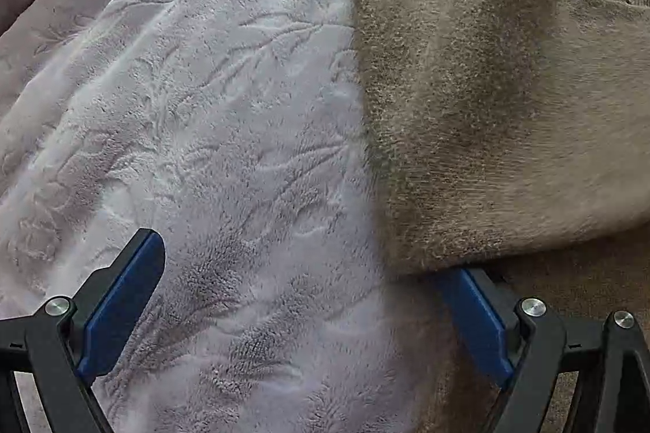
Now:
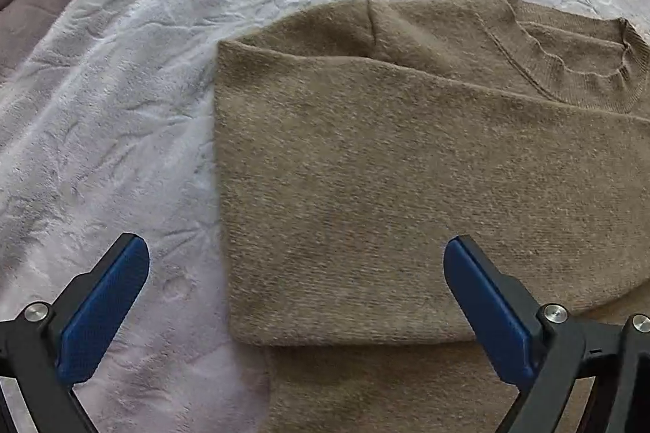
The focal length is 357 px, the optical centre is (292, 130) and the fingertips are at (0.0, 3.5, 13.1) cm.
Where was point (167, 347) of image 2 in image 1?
[299, 300]
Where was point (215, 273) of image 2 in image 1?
[364, 196]
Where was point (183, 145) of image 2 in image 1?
[311, 52]
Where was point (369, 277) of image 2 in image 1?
[533, 167]
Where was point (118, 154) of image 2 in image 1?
[231, 68]
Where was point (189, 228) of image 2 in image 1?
[329, 142]
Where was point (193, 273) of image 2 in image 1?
[338, 198]
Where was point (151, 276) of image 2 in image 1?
[279, 205]
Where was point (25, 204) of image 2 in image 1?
[106, 138]
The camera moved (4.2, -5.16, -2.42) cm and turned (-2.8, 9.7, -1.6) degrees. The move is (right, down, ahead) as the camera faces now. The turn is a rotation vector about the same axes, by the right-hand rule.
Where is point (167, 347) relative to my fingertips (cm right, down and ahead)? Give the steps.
Same point in image 1: (299, 300)
Lens distortion: too large to triangulate
Depth ≈ 14.4 cm
Right of the camera ≈ -6.1 cm
Down from the camera ≈ 10.6 cm
Offset = (right, down, depth) - fingertips = (-6.1, 10.6, 14.4) - (0.0, 3.5, 13.1) = (-6.1, 7.1, 1.3) cm
Would closing now pinch that exact spot? no
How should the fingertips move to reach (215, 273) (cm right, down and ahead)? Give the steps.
Same point in image 1: (364, 196)
Lens distortion: too large to triangulate
Depth ≈ 16.1 cm
Right of the camera ≈ -3.8 cm
Down from the camera ≈ 7.0 cm
Offset = (right, down, depth) - fingertips = (-3.8, 7.0, 16.1) - (0.0, 3.5, 13.1) = (-3.8, 3.5, 3.0) cm
Would closing now pinch that exact spot? no
